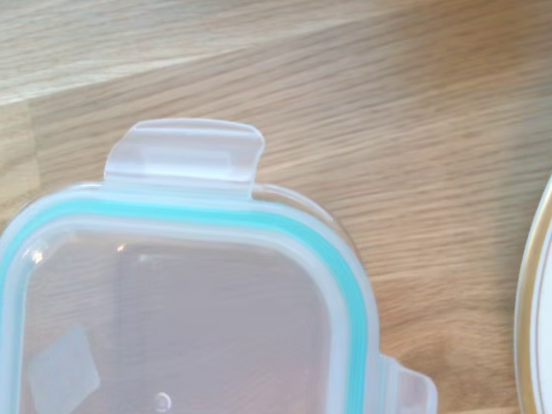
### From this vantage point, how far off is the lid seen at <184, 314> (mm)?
221 millimeters.

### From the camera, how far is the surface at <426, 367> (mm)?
205 millimeters.

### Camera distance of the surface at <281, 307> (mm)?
213 millimeters.

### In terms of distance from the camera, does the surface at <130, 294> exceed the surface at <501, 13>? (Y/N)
Y.

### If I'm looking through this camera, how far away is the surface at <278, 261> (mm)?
213 millimeters.

